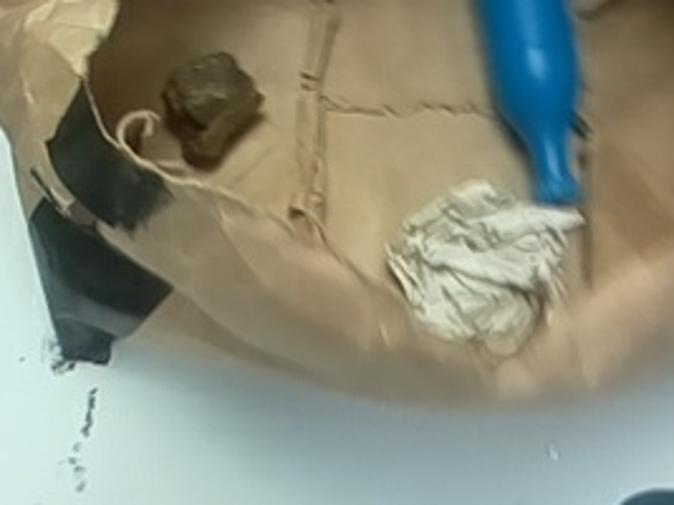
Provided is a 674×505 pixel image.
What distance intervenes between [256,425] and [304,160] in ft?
0.324

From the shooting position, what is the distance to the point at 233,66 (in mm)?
303

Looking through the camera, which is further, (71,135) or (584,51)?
(584,51)

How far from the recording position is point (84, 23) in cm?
20.6

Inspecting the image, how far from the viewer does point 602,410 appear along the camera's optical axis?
0.298m

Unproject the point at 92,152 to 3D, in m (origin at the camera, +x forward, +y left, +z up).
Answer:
(0.183, 0.055, 0.023)

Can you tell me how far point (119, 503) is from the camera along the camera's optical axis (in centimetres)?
28.1

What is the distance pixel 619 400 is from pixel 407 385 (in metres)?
0.143

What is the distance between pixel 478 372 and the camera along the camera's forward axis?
17.3cm

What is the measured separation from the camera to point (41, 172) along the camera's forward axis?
7.77 inches

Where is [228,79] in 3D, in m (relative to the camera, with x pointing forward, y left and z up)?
(0.299, 0.039, 0.062)

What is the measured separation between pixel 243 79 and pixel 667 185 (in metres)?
0.161

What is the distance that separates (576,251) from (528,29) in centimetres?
8.2

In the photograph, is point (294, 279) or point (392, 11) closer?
point (294, 279)

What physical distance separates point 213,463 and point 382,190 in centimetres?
11.7

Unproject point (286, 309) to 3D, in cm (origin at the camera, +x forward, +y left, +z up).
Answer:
(18.2, 1.1, -1.2)

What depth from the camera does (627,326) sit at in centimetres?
18.9

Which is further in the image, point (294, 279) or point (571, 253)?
point (571, 253)

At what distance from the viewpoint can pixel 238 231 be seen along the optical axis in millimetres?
177

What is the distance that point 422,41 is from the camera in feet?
1.089

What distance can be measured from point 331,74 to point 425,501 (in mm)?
162
